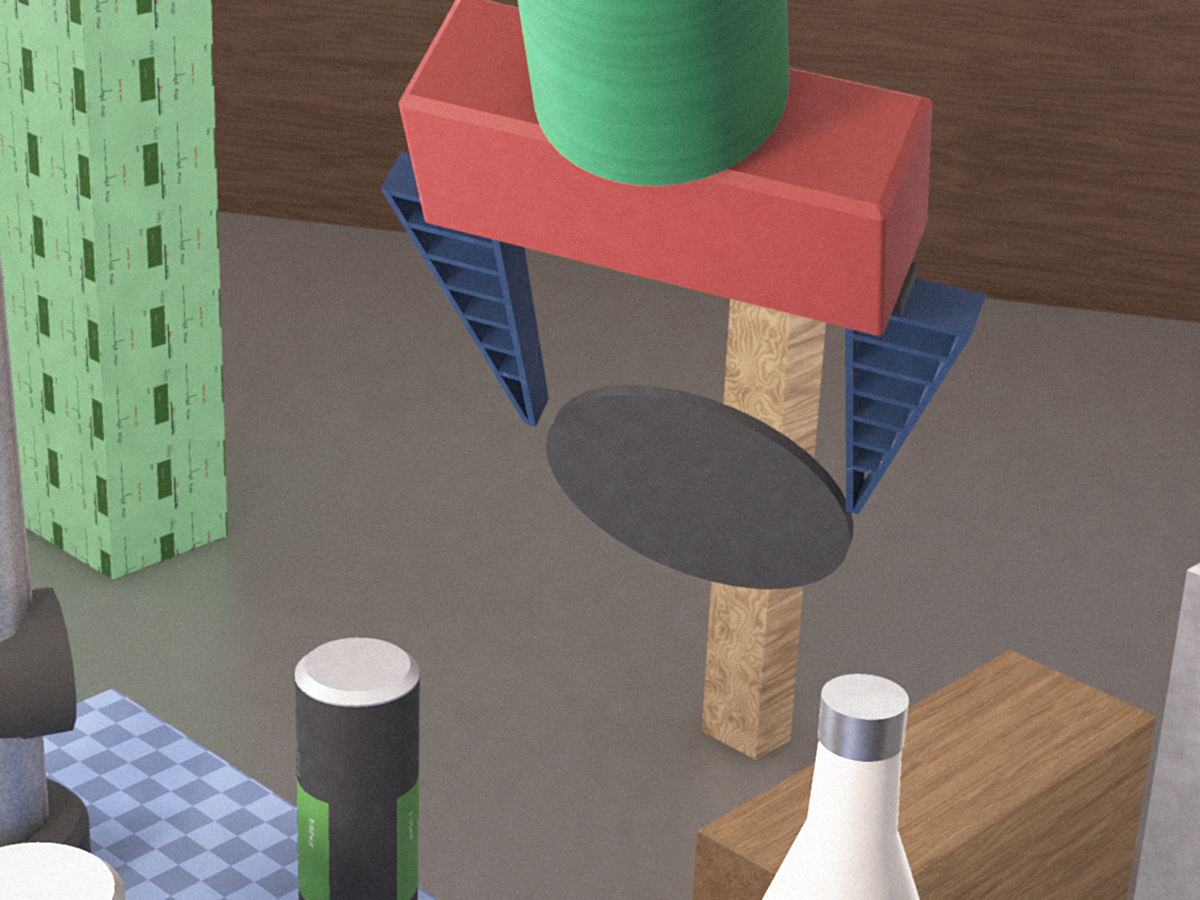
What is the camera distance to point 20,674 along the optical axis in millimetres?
1029

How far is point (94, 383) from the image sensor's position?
304.1cm

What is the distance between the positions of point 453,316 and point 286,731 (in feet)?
4.281

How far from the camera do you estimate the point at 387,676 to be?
3.348 feet

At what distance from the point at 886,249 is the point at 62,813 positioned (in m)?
0.620

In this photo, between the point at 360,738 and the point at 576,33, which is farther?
the point at 360,738

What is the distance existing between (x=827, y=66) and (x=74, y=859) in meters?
3.293

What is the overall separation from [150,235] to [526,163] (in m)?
2.448

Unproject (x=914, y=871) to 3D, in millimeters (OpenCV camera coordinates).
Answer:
(285, 381, 2186)

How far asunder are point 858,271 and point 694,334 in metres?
3.378

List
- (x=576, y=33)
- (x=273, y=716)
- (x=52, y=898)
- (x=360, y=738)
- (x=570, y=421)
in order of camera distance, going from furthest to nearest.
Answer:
(x=273, y=716) > (x=360, y=738) > (x=52, y=898) > (x=570, y=421) > (x=576, y=33)

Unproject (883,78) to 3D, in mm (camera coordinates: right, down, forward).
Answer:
(477, -625, 4061)

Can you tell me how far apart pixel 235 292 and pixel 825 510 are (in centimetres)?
340.8

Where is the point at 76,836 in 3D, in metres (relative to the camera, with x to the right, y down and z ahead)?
(-0.234, 0.173, 1.081)

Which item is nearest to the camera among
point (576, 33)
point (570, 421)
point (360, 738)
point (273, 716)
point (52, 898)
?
point (576, 33)

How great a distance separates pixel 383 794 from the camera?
103.0 cm

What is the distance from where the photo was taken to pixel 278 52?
168.24 inches

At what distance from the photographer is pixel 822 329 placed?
262.9cm

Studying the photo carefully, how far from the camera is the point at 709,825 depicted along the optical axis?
88.07 inches

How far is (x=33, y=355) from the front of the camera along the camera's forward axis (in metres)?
3.126

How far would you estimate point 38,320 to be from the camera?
10.146 ft

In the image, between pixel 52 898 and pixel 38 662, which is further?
pixel 38 662

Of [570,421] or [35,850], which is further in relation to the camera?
[35,850]
